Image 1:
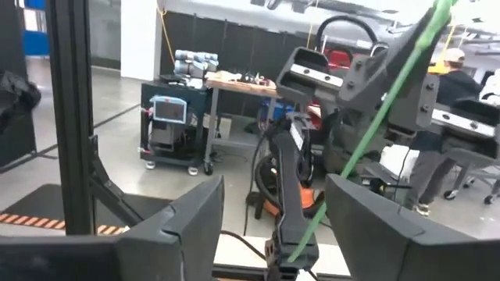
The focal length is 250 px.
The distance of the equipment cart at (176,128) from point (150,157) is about 0.39m.
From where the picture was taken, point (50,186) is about 2.03m away.
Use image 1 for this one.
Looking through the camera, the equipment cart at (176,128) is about 2.56m away.
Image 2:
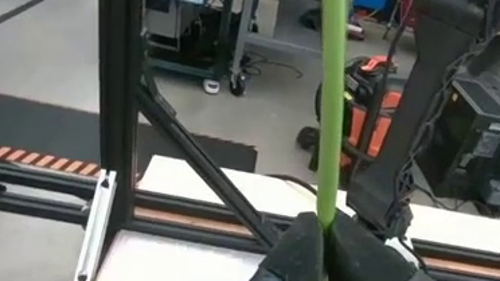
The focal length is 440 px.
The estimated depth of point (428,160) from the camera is 2.40m.
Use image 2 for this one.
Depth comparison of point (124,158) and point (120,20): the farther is point (124,158).
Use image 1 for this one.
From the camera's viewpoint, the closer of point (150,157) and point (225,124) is point (150,157).
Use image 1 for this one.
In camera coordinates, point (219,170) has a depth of 2.75m.
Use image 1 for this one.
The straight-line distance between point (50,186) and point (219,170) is 1.48m.
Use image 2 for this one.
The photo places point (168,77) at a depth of 2.79m.
